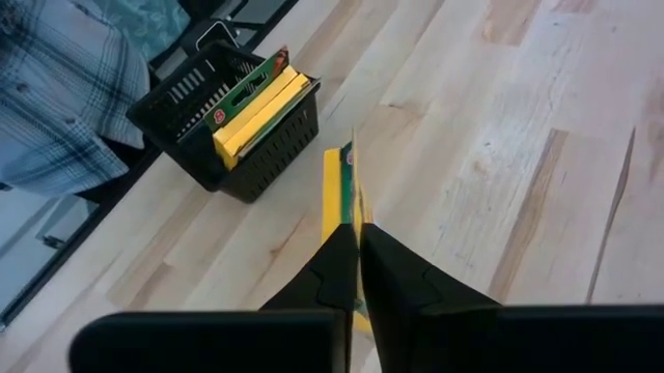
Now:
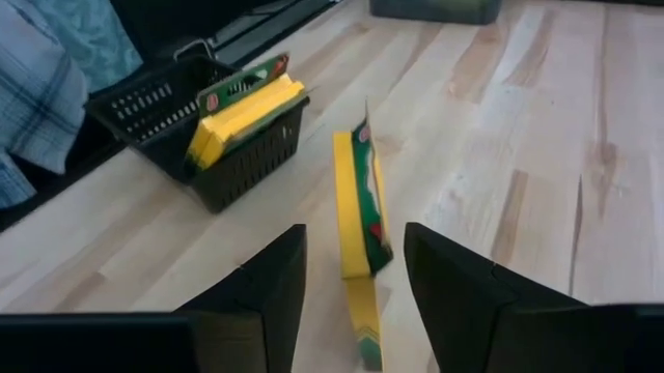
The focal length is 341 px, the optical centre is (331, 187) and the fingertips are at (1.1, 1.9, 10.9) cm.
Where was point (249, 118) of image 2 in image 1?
[254, 128]
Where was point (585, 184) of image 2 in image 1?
[638, 139]
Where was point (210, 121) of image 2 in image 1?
[221, 133]
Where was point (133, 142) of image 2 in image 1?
[168, 147]
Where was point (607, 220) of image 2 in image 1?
[658, 182]
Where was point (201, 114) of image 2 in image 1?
[213, 129]
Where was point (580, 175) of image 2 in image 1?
[634, 128]
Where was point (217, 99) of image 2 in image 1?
[223, 113]
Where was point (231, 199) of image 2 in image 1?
[261, 188]
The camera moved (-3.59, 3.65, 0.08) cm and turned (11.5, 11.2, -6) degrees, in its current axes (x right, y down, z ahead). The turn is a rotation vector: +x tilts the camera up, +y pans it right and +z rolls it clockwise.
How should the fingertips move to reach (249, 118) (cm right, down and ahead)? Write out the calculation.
In image 1: (254, 128)
Lens distortion: small
Without the rotation = (254, 128) rotated by (-11.5, -11.2, 6) degrees = (185, 184)
Parallax in y = 184 - 118 = 66 px
Pixels from centre = 184 - 187 = -3 px
Depth = (focal length * move down - pixels from centre * move ahead) / parallax = (341 * 3.65 - (-3) * 0.08) / 66 = (1244.65 - (-0.24)) / 66 = 1244.89 / 66 = 18.9 cm
Right of the camera = (x - centre x) * depth / focal length = (249 - 331) * 18.9 / 341 = -4.5 cm
Down from the camera = (y - centre y) * depth / focal length = (118 - 187) * 18.9 / 341 = -3.8 cm
Offset = (right, down, depth) - fingertips = (-4.5, -3.8, 18.9) - (1.1, 1.9, 10.9) = (-5.6, -5.7, 8.0) cm
Would closing now pinch that exact spot? no
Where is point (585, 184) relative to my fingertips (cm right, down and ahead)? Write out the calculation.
In image 1: (638, 139)
Lens distortion: small
Without the rotation = (638, 139) rotated by (-11.5, -11.2, 6) degrees = (534, 235)
Parallax in x = 534 - 585 = -51 px
Pixels from centre = 534 - 331 = 203 px
Depth = (focal length * move right - pixels from centre * move ahead) / parallax = (341 * (-3.59) - 203 * 0.08) / (-51) = (-1224.19 - 16.24) / (-51) = -1240.43 / (-51) = 24.3 cm
Right of the camera ~ 18.4 cm
Down from the camera ~ -0.2 cm
Offset = (right, down, depth) - fingertips = (18.4, -0.2, 24.3) - (1.1, 1.9, 10.9) = (17.3, -2.1, 13.4) cm
Would closing now pinch that exact spot? no
